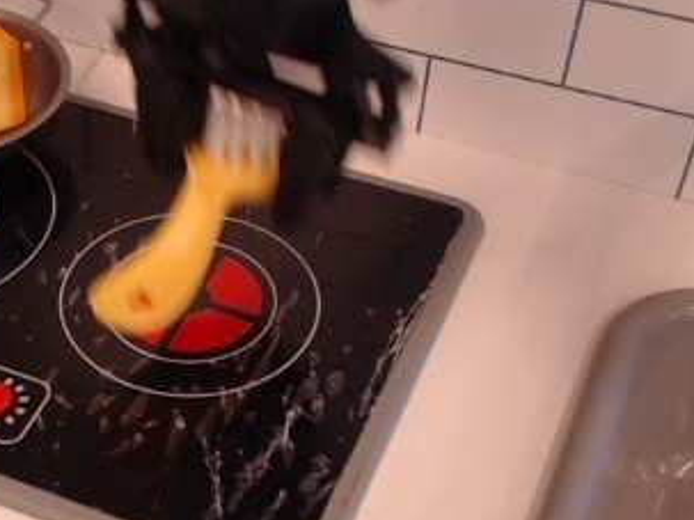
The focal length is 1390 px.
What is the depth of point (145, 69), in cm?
45.0
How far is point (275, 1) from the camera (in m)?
0.409
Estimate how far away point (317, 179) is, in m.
0.442
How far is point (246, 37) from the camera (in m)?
0.423
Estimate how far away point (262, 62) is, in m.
0.445
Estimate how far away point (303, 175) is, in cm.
44.2
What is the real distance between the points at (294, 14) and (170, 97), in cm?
5.7
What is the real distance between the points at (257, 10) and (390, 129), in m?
0.055
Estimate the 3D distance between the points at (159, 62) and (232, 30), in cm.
3.1
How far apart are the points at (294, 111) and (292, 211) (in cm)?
3.5
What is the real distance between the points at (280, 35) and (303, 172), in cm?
4.7
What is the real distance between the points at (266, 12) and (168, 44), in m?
0.044
